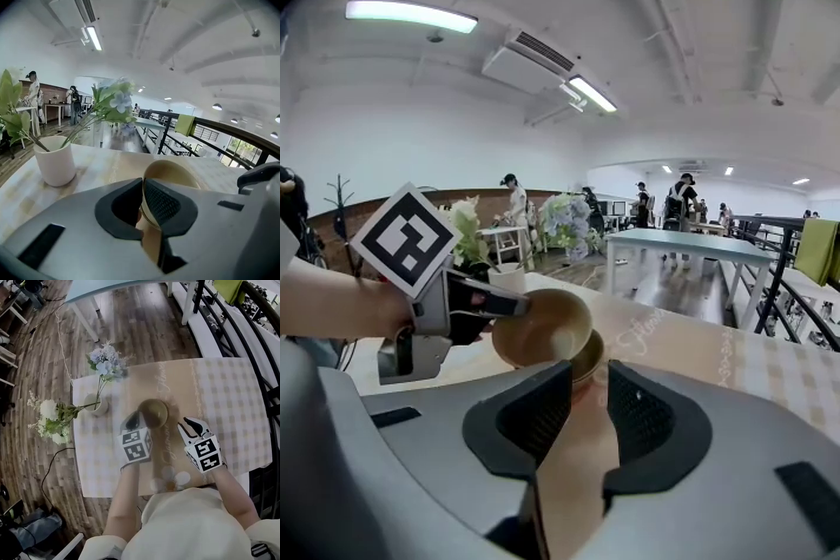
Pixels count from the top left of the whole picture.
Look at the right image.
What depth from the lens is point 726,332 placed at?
0.243m

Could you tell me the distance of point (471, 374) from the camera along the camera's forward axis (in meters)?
0.243

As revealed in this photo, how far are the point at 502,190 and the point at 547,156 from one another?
1.308m

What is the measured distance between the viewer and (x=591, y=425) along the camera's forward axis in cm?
16.1

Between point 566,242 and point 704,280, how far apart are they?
2.719 meters

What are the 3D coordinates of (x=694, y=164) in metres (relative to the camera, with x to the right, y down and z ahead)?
(3.007, -2.710, 2.939)

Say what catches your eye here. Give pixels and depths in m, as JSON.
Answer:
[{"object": "top bowl", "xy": [536, 326], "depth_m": 0.240}]

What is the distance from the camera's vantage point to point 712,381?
171mm

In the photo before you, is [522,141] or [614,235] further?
[522,141]

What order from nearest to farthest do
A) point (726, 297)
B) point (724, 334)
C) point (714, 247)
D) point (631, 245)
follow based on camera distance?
point (724, 334) → point (714, 247) → point (631, 245) → point (726, 297)

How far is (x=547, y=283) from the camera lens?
538mm

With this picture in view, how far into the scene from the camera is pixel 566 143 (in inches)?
136.54

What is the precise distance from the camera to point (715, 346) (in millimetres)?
225

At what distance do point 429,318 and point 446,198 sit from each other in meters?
2.975

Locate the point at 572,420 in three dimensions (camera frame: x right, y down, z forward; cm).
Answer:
(1.0, 15.7, 17.0)

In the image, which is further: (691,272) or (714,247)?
(691,272)

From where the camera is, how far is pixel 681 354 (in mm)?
230

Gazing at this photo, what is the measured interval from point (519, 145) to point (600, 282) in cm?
287.4
